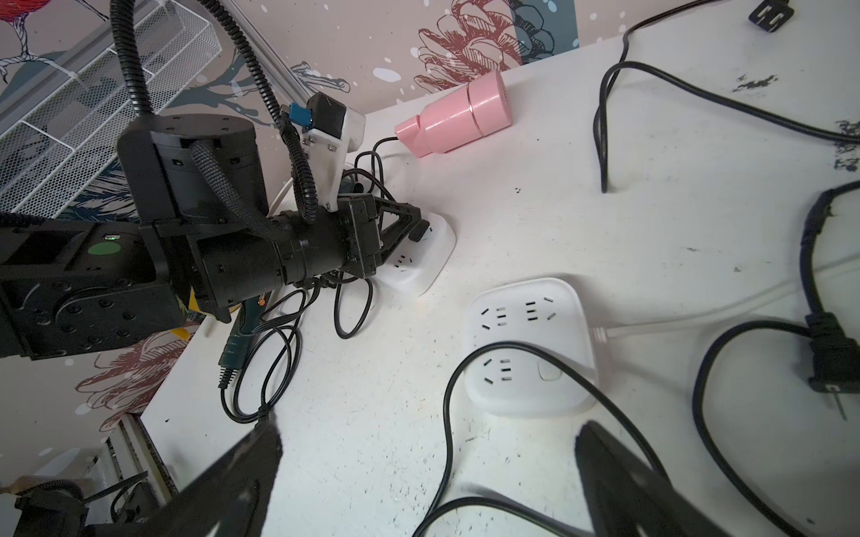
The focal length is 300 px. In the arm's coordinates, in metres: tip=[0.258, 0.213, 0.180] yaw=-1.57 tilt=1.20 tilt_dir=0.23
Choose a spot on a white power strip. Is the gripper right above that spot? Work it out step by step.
White power strip: pixel (527, 328)
Spot straight below the gripper: (549, 484)
Error right in the picture ≈ 0.012 m (as if seen from straight overhead; perspective puts the point's pixel left of the landing spot)
Error up in the picture ≈ 0.093 m
Picture right, in the arm's axes = (cos(yaw), sin(yaw)) = (cos(-1.57), sin(-1.57)) = (0.001, -1.000)
Picture up, in the arm's axes = (-sin(yaw), cos(yaw)) = (1.000, 0.001)
Move = error right * picture right + error up * picture up = 0.012 * (0.001, -1.000) + 0.093 * (1.000, 0.001) = (0.093, -0.012) m
Goal = tip + move = (0.258, 0.213) + (0.093, -0.012) = (0.351, 0.201) m
Distance to move = sqrt(0.093^2 + (-0.012)^2) = 0.094 m
Lined up (within 0.02 m)? 0.094 >= 0.02, so no
